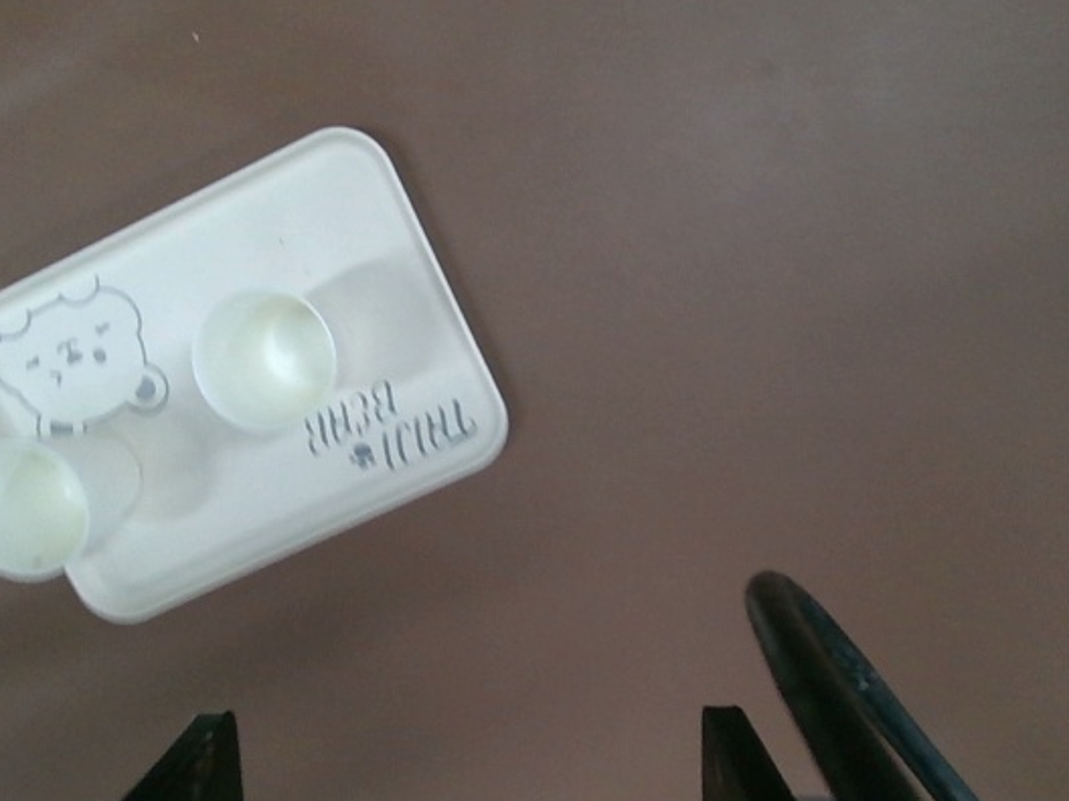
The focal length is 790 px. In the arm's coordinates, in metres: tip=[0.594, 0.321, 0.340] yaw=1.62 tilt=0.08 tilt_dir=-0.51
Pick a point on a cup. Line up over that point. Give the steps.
Cup: at (33, 502)
Going straight down, the gripper lands at: (521, 430)
Error right in the image ≈ -0.262 m
Error up in the image ≈ -0.023 m
Image right, in the arm's axes = (cos(yaw), sin(yaw)) = (cos(1.62), sin(1.62)) = (-0.049, 0.999)
Image up, in the arm's axes = (-sin(yaw), cos(yaw)) = (-0.999, -0.049)
Move = error right × image right + error up × image up = -0.262 × (-0.049, 0.999) + (-0.023) × (-0.999, -0.049) = (0.036, -0.261) m
New position = tip + move = (0.594, 0.321) + (0.036, -0.261) = (0.630, 0.060) m
Length of the move = √(0.036² + (-0.261)²) = 0.263 m
Lined up before the move (within 0.02 m)? 0.263 ≥ 0.02, so no
